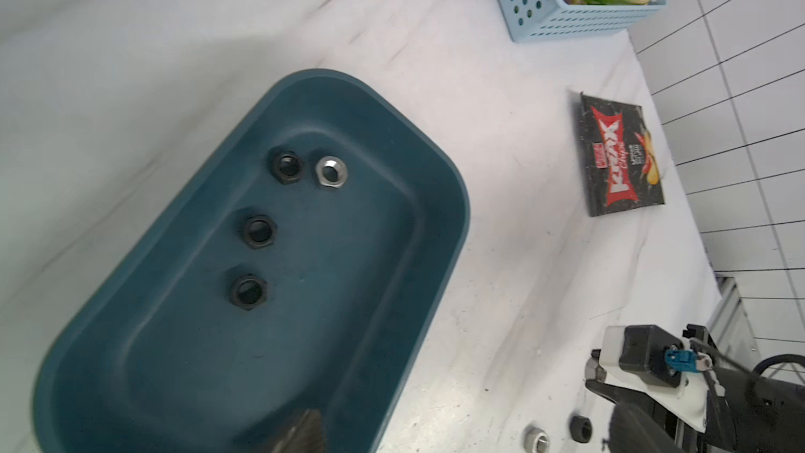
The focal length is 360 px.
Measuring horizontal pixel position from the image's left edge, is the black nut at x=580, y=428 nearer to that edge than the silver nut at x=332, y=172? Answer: no
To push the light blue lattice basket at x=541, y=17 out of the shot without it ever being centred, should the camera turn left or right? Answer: left
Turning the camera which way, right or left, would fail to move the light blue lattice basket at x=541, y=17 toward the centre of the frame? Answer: left
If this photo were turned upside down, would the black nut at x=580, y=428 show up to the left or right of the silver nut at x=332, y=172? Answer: left
